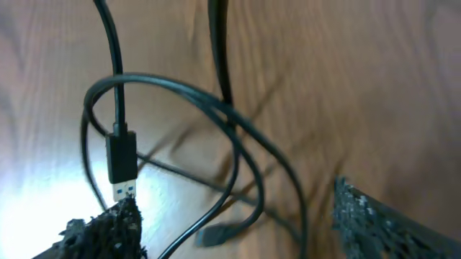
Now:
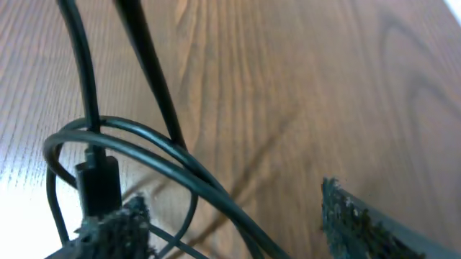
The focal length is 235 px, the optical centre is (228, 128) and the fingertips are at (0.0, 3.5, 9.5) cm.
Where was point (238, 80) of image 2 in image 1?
[244, 31]
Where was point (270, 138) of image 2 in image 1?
[279, 77]
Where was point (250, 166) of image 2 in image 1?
[262, 101]
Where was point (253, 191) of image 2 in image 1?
[266, 122]
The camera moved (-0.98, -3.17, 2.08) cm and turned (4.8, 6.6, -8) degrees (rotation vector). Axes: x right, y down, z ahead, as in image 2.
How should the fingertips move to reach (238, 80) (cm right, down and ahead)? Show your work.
Same point in image 1: (244, 31)
Lens distortion: small
Corrected for the turn = (244, 31) rotated by (-4.8, -6.6, 8) degrees = (228, 55)
Parallax in y = 55 - 80 = -25 px
Pixels from centre = 55 - 128 = -73 px
Depth = (focal length × move down - pixels from centre × move ahead) / parallax = (235 × (-3.17) - (-73) × 2.08) / (-25) = (-744.95 - (-151.84)) / (-25) = -593.11 / (-25) = 23.7 cm
Right of the camera = (x - centre x) × depth / focal length = (238 - 228) × 23.7 / 235 = 1.0 cm
Down from the camera = (y - centre y) × depth / focal length = (80 - 128) × 23.7 / 235 = -4.8 cm
Offset = (right, down, depth) - fingertips = (1.0, -4.8, 23.7) - (0.0, 3.5, 9.5) = (1.0, -8.3, 14.2) cm
Would closing now pinch that exact spot? no
